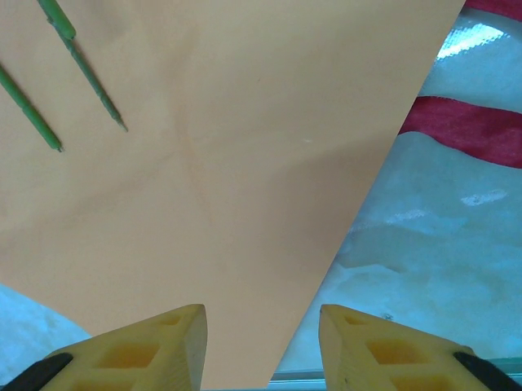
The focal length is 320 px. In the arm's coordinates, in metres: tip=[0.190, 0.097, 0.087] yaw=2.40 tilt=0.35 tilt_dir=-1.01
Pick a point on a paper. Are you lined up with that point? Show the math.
Paper: pixel (263, 109)
Where the gripper would land: (313, 218)
Gap right in the image ≈ -0.025 m
Gap up in the image ≈ 0.053 m
Image right, in the arm's axes = (cos(yaw), sin(yaw)) = (cos(2.40), sin(2.40)) = (-0.737, 0.675)
Image up, in the arm's axes = (-sin(yaw), cos(yaw)) = (-0.675, -0.737)
Move = gap right × image right + gap up × image up = -0.025 × (-0.737, 0.675) + 0.053 × (-0.675, -0.737) = (-0.017, -0.056) m
Goal = tip + move = (0.190, 0.097) + (-0.017, -0.056) = (0.173, 0.041) m
Length of the move = √((-0.017)² + (-0.056)²) = 0.059 m
Lined up (within 0.02 m)? 0.059 ≥ 0.02, so no
